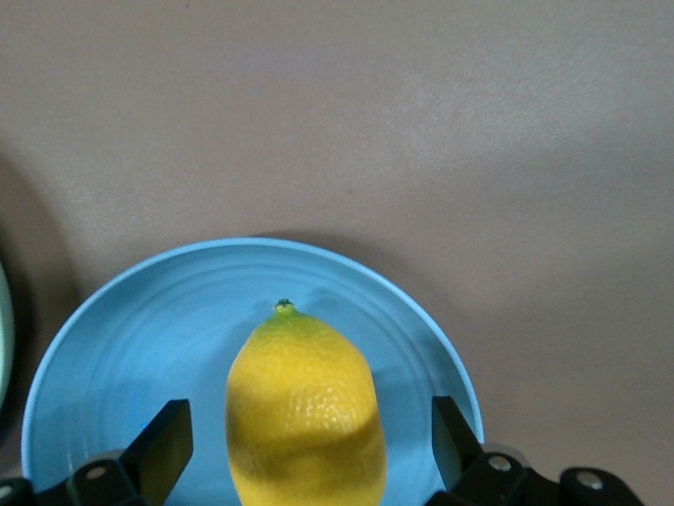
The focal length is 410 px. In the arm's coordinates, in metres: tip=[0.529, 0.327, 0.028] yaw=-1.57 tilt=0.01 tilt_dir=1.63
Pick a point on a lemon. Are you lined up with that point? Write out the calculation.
Lemon: at (302, 422)
Where the gripper would land: (312, 403)
Gap right in the picture ≈ 0.000 m
Gap up in the picture ≈ 0.012 m, ignoring height (the point only appears below the landing spot because of the viewpoint)
Picture right, in the arm's axes = (cos(yaw), sin(yaw)) = (cos(-1.57), sin(-1.57)) = (0.001, -1.000)
Picture up, in the arm's axes = (-sin(yaw), cos(yaw)) = (1.000, 0.001)
Move = gap right * picture right + gap up * picture up = 0.000 * (0.001, -1.000) + 0.012 * (1.000, 0.001) = (0.012, 0.000) m
Goal = tip + move = (0.529, 0.327) + (0.012, 0.000) = (0.541, 0.327) m
Distance to move = sqrt(0.012^2 + 0.000^2) = 0.012 m
Lined up (within 0.02 m)? 0.012 < 0.02, so yes
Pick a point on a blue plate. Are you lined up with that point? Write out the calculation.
Blue plate: at (160, 334)
Where the gripper would land: (312, 403)
Gap right in the picture ≈ -0.067 m
Gap up in the picture ≈ 0.024 m
Picture right, in the arm's axes = (cos(yaw), sin(yaw)) = (cos(-1.57), sin(-1.57)) = (0.001, -1.000)
Picture up, in the arm's axes = (-sin(yaw), cos(yaw)) = (1.000, 0.001)
Move = gap right * picture right + gap up * picture up = -0.067 * (0.001, -1.000) + 0.024 * (1.000, 0.001) = (0.024, 0.067) m
Goal = tip + move = (0.529, 0.327) + (0.024, 0.067) = (0.553, 0.394) m
Distance to move = sqrt(0.024^2 + 0.067^2) = 0.071 m
Lined up (within 0.02 m)? 0.071 >= 0.02, so no
